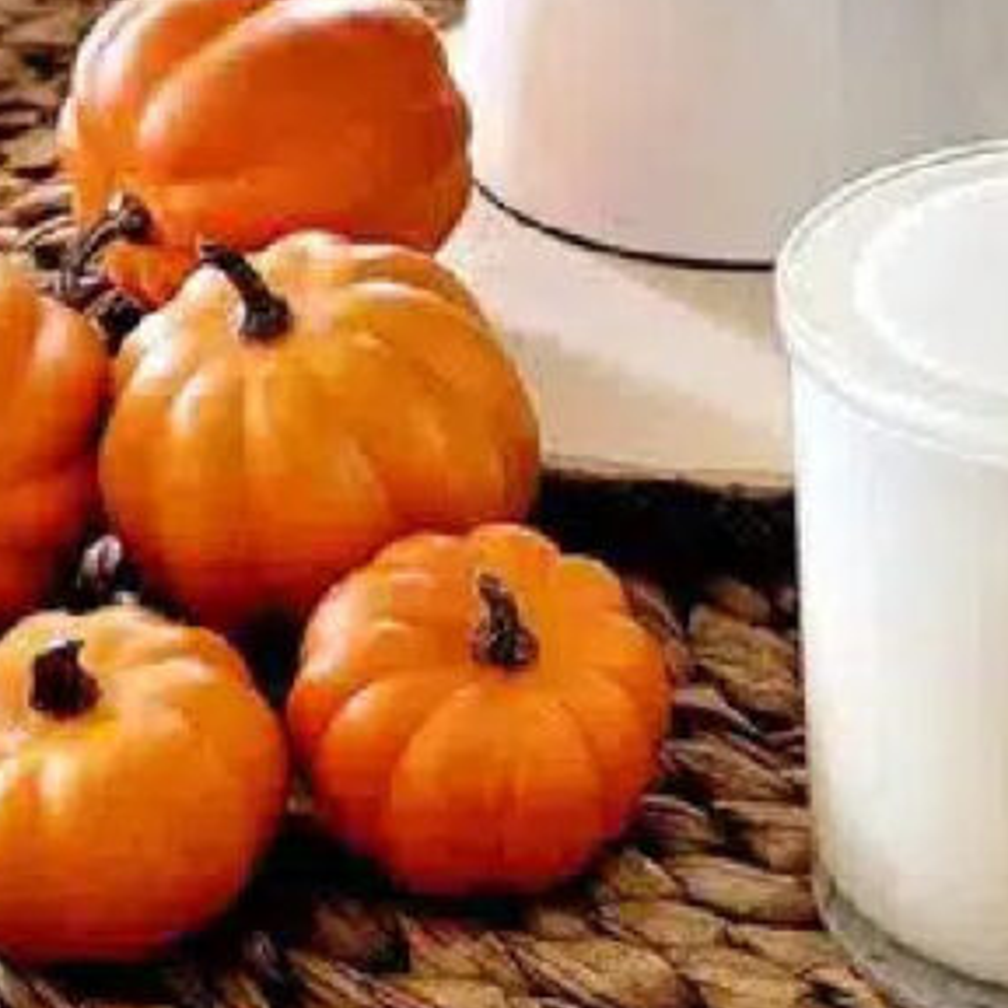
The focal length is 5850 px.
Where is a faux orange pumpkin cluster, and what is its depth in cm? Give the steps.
Position in the image: (204, 488)
Edges: (113, 12), (236, 897)
Size in pixels = √((236 − 113)² + (897 − 12)²) = 894 px
Physical size ≈ 11.6 cm
Distance = focal length × physical size / size in pixels = 5850 × 11.6 / 894 = 75.9 cm
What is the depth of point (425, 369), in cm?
76.5
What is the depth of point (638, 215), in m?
0.868
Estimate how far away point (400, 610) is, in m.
0.730
